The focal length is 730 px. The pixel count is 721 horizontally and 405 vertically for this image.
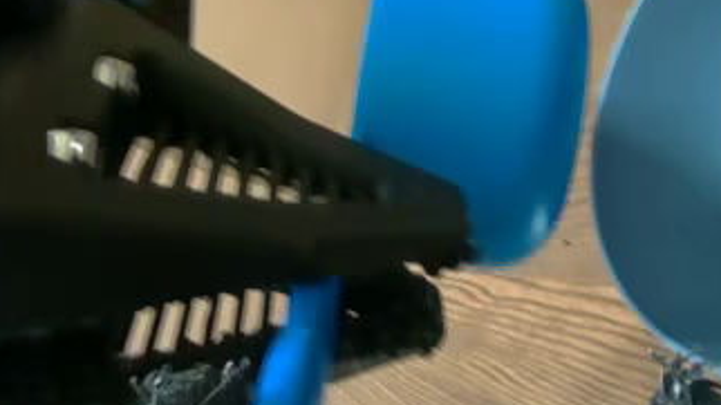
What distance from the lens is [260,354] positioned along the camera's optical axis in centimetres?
12.2

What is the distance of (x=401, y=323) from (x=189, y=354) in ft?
0.12

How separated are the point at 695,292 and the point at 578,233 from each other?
17.8 centimetres

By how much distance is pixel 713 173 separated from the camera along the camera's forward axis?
24.3 centimetres

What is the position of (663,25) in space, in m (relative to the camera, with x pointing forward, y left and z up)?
(0.239, -0.106, 0.062)

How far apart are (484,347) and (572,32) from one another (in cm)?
31.9

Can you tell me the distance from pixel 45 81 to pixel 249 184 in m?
0.04

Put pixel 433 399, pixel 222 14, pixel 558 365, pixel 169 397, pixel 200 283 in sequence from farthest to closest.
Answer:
pixel 222 14, pixel 433 399, pixel 558 365, pixel 200 283, pixel 169 397

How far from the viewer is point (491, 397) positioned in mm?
416

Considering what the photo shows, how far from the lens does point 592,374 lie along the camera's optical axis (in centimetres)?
34.6

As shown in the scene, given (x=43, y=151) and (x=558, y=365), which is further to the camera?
(x=558, y=365)

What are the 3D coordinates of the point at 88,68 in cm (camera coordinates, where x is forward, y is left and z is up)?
(11.3, 4.0, 2.0)

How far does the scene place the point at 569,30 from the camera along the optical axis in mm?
144

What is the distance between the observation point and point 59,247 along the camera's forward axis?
9.2 cm

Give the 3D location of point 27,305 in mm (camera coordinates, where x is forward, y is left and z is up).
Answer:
(93, 39, -12)

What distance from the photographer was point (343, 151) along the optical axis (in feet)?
0.41

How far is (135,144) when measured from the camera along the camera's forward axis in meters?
0.13

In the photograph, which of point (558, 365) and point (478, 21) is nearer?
point (478, 21)

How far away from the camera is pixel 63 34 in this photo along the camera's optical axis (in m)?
0.12

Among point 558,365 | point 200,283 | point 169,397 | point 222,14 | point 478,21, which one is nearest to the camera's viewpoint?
point 169,397

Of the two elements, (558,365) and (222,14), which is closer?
(558,365)

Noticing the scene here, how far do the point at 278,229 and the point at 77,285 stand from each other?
1.05 inches
